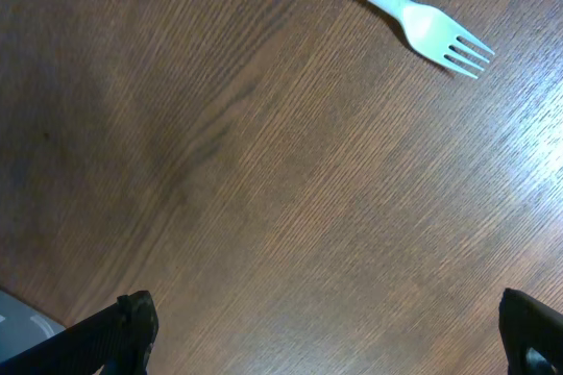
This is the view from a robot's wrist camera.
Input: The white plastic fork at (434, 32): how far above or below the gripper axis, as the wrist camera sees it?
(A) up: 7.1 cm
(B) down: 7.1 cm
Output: (A) up: 7.1 cm
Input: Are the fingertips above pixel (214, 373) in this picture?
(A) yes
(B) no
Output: (A) yes
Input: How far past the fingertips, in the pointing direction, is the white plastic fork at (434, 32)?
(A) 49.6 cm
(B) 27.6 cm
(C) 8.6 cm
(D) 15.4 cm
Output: (D) 15.4 cm
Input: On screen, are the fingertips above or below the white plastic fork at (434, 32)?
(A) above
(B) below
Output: (B) below
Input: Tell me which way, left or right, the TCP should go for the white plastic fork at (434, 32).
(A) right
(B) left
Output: (A) right
